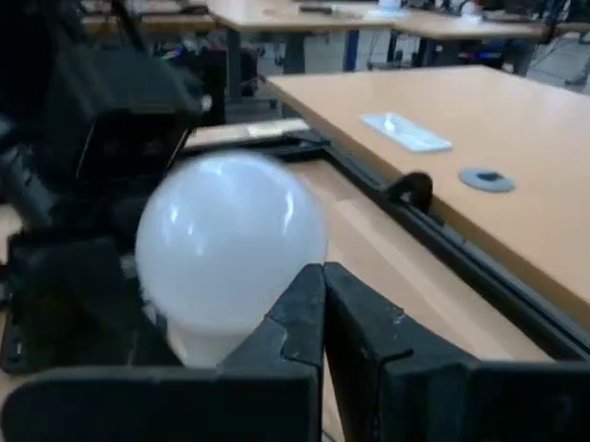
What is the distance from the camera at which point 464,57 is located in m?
2.66

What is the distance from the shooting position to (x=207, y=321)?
4.46 inches

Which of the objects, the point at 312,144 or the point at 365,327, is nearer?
the point at 365,327

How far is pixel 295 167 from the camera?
23.43 inches

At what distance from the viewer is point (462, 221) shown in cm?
49.1

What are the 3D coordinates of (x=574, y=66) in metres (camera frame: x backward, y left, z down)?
(-3.437, -2.369, -1.308)

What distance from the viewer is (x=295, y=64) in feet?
7.17

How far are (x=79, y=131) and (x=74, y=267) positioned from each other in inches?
1.87

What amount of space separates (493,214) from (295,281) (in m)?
0.47

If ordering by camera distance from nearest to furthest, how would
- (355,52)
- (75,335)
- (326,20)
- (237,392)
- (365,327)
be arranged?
(237,392)
(365,327)
(75,335)
(326,20)
(355,52)

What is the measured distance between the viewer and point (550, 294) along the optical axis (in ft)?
1.30

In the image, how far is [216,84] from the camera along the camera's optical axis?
113.42 inches

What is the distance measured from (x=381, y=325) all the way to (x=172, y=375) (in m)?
0.04

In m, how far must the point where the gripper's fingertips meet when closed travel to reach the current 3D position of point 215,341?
0.04

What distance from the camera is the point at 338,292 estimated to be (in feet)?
0.28

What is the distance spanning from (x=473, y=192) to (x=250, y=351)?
54.4 centimetres

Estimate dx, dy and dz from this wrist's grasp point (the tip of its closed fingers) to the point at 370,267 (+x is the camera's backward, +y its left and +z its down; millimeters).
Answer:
(-300, -69, 28)

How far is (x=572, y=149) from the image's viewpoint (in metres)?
0.70

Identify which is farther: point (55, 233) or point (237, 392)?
point (55, 233)

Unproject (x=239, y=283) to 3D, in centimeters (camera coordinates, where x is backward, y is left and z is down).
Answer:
(-11.3, 1.6, 1.8)

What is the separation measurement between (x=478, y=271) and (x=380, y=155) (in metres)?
0.29

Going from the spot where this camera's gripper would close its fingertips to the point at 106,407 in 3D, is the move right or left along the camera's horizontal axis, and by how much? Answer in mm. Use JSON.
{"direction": "left", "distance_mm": 24}

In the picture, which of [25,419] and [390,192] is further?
[390,192]

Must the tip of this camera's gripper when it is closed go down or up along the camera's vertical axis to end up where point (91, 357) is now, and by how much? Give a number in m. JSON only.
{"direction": "down", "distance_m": 0.032}

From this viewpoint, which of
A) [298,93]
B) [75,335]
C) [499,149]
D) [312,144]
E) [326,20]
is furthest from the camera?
[326,20]

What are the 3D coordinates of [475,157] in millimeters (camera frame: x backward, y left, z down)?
(-644, -286, -101)

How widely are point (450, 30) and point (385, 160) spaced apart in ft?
6.82
